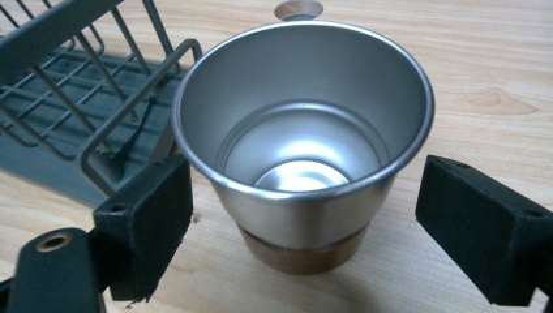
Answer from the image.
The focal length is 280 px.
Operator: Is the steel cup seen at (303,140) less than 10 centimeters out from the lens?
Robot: no
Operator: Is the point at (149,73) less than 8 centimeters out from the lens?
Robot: no
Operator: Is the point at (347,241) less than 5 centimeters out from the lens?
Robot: no
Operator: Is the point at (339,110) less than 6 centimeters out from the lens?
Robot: no
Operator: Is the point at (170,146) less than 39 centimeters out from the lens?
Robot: yes
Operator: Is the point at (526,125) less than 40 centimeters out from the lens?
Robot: yes
